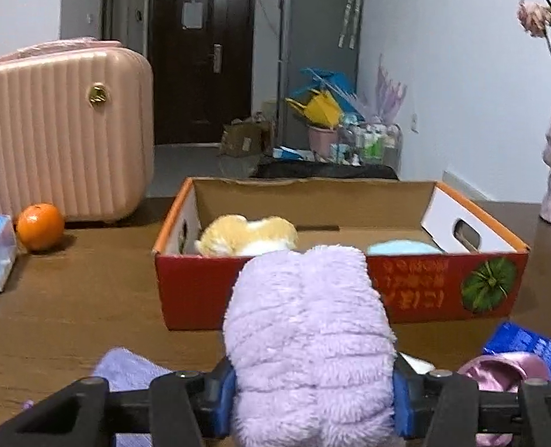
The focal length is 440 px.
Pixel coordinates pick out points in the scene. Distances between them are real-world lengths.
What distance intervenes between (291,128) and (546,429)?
3176 mm

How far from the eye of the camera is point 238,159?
4.191 metres

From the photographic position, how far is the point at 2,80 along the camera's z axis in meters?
0.476

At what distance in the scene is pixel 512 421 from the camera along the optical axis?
8.7 centimetres

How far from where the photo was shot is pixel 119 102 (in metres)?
0.510

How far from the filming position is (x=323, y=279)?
0.469 feet

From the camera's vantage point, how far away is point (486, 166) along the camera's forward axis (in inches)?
51.58

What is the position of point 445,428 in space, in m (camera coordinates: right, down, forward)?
(0.032, 0.040, 0.073)

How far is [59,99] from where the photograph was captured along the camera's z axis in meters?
0.497

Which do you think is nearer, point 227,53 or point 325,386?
point 325,386

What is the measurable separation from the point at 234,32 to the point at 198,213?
14.672 ft

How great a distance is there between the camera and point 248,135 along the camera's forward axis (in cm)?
431.2

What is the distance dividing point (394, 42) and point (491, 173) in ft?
3.995

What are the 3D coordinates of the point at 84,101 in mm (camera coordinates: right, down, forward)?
(-243, -156, 503)

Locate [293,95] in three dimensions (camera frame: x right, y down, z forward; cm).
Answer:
(11.5, -87.1, 289.2)

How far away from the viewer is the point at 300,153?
3.065 metres

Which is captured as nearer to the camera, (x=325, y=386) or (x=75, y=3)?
(x=325, y=386)

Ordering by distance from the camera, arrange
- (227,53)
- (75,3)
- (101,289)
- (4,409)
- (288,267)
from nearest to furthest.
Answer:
(288,267) → (4,409) → (101,289) → (75,3) → (227,53)

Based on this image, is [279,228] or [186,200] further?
[186,200]

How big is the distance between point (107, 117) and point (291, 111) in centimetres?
265.9

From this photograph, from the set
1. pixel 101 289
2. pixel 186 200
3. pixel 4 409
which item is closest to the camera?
pixel 4 409

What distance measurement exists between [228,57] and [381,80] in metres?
2.651

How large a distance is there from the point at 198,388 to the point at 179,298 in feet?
0.798
